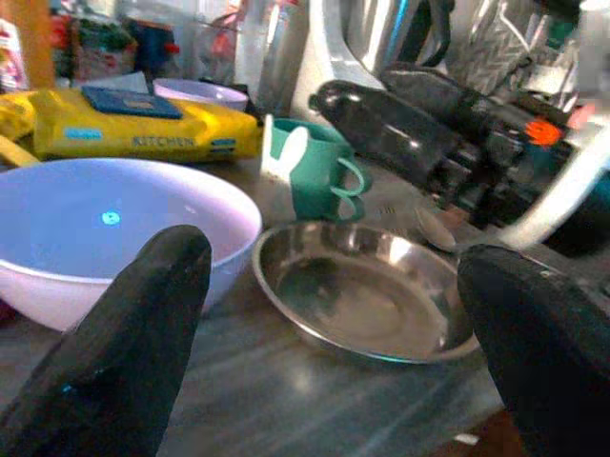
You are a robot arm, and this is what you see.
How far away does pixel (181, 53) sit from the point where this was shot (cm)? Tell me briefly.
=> From the viewpoint of this photo, pixel (181, 53) is 62.8 cm away.
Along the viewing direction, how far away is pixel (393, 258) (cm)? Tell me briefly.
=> From the lens, pixel (393, 258) is about 31.8 cm away.
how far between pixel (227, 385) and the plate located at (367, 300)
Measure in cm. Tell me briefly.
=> A straight line from pixel (227, 385) to the plate located at (367, 300) would be 12.0 cm long.
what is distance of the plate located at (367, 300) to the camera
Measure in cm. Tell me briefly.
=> The plate located at (367, 300) appears at a camera distance of 27.8 cm.
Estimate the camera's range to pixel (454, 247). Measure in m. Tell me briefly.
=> Seen from the camera, pixel (454, 247) lies at a depth of 0.393 m.
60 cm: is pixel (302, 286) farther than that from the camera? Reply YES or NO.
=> NO.
